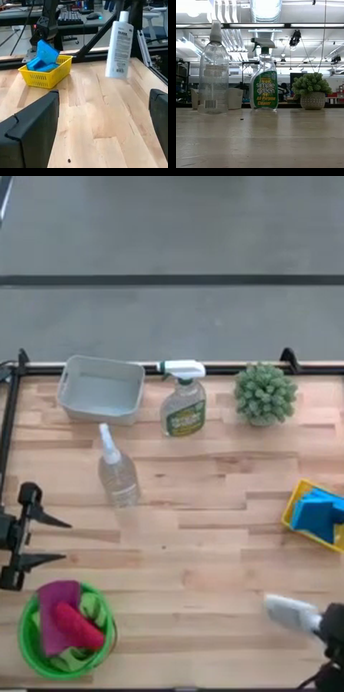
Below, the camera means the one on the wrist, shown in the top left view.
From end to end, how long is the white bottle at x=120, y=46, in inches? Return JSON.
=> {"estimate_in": 7.0}
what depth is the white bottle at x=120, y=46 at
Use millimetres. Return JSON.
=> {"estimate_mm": 515}
